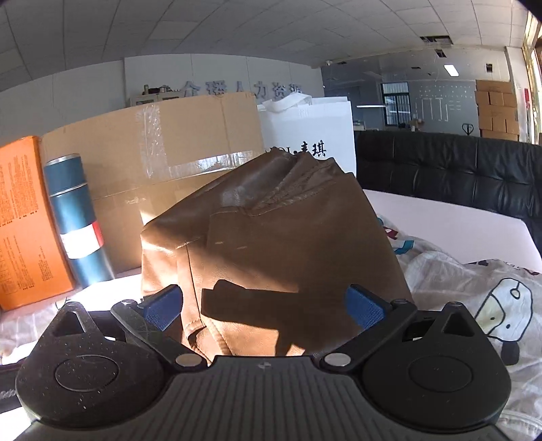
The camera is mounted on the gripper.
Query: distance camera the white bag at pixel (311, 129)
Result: 52.8cm
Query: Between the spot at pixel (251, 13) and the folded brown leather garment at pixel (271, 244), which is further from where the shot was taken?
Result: the spot at pixel (251, 13)
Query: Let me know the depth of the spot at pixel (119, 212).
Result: 39.1cm
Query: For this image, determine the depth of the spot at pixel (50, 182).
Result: 26.0cm
